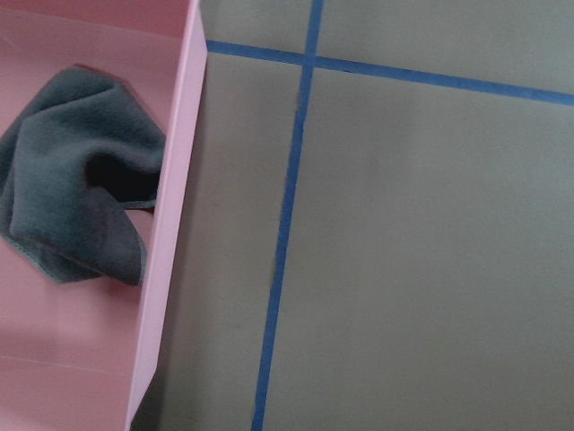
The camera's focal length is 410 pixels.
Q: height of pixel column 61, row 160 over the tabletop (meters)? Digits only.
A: 0.060
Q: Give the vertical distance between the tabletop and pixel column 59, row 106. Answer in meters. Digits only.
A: 0.034
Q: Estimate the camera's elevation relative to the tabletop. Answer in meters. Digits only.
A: 0.373
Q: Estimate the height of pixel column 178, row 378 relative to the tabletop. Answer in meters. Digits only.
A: 0.000
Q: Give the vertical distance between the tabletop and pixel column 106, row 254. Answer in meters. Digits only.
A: 0.054
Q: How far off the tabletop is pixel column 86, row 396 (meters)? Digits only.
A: 0.026
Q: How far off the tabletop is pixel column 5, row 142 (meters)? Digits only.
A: 0.016
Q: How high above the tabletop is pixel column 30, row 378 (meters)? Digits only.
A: 0.017
